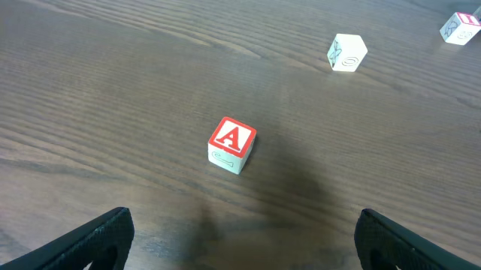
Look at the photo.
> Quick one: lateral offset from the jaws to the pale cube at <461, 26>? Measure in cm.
Right by 30.2 cm
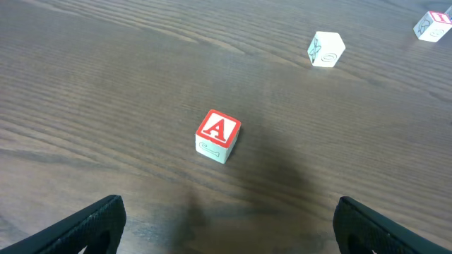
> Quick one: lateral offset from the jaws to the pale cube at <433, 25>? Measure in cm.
Right by 30.2 cm
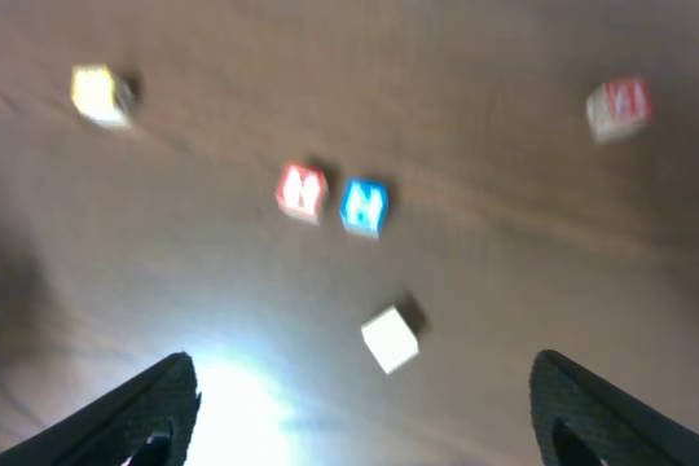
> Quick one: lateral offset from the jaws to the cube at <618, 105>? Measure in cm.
Right by 19.6 cm
